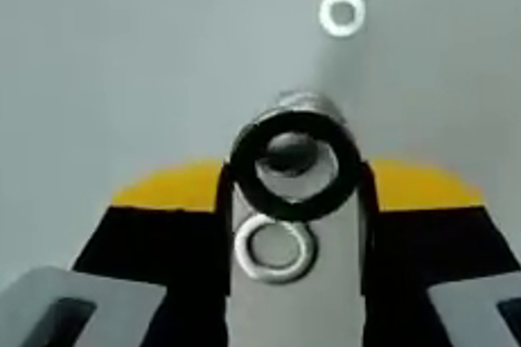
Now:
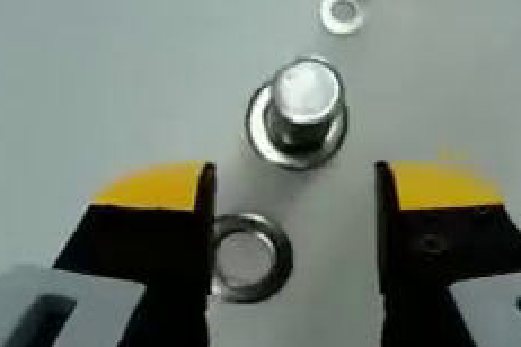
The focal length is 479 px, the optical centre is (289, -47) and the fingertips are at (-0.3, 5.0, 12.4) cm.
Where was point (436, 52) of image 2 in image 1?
[437, 44]
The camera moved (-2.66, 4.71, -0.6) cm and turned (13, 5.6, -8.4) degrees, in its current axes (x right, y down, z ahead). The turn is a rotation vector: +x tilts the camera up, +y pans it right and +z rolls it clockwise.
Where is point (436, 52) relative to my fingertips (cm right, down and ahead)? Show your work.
Match in image 1: (437, 44)
Lens distortion: small
Without the rotation = (437, 44) rotated by (-13, -5.6, 8.4) degrees = (373, 179)
Shift in y = 179 − 52 = 127 px
Pixels from centre = 179 − (-47) = 226 px
Depth = (focal length × move down − pixels from centre × move ahead) / shift = (479 × 4.71 − 226 × (-0.6)) / 127 = (2256.09 − (-135.6)) / 127 = 2391.69 / 127 = 18.8 cm
Right of the camera ≈ 6.1 cm
Down from the camera ≈ 4.1 cm
From the fingertips = (right, down, depth) − fingertips = (6.1, 4.1, 18.8) − (-0.3, 5.0, 12.4) = (6.4, -0.9, 6.4) cm
Between the fingers? no
